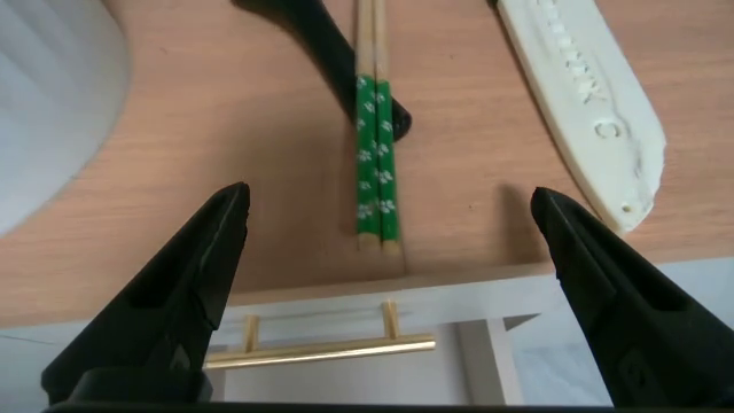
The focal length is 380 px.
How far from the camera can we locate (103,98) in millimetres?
170

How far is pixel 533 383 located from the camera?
838mm

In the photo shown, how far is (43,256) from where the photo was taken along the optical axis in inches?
6.22

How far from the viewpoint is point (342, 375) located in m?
0.52

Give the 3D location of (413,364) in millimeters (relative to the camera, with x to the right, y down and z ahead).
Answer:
(66, 220, 520)

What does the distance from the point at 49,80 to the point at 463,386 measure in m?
0.53

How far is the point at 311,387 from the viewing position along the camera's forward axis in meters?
0.52

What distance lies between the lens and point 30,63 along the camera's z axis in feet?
0.44

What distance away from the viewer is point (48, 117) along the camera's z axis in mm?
146

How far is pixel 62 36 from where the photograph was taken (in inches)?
5.72

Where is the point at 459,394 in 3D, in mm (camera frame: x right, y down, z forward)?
(127, 256, 506)

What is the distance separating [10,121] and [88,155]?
0.04 meters

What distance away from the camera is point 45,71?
141mm

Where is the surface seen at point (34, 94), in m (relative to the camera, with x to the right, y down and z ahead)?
(-0.125, -0.042, 0.140)
